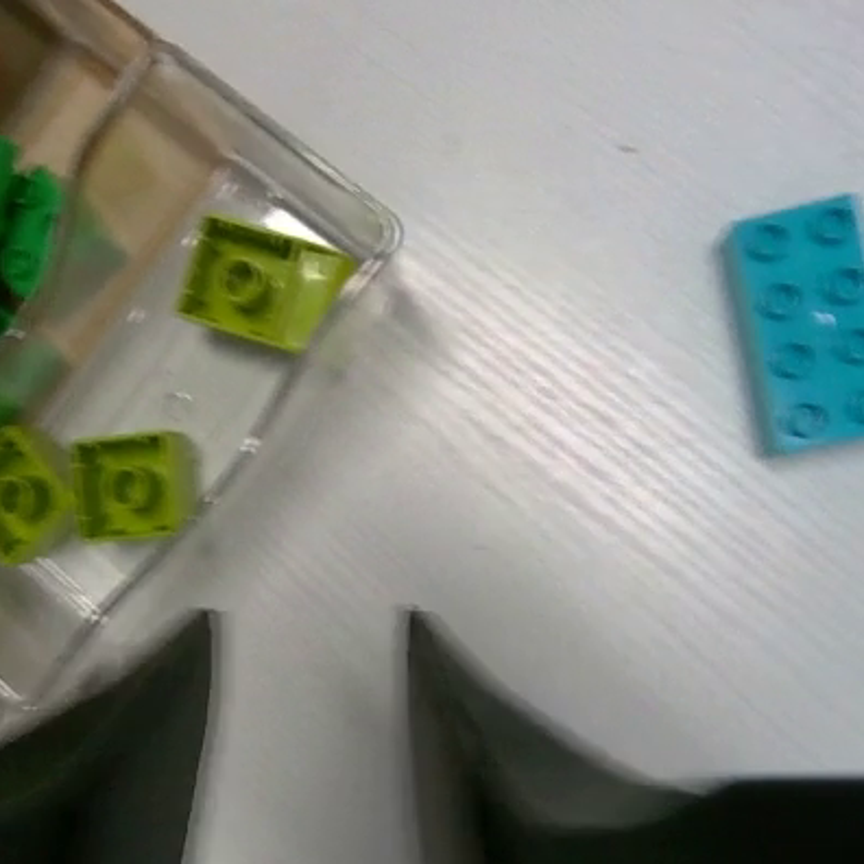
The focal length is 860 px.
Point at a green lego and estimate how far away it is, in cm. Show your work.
Pixel: (134, 481)
Opposite edges: (75, 489), (195, 483)
Size in pixels = √((195 - 75)² + (489 - 483)²) = 120 px
Actual size ≈ 3.6 cm
Distance from the camera = focal length · actual size / size in pixels = 860 · 3.6 / 120 = 25.8 cm
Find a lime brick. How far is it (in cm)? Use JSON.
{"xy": [7, 492], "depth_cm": 27.0}
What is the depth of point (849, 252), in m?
0.22
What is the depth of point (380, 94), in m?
0.27
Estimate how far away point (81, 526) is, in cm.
26.1
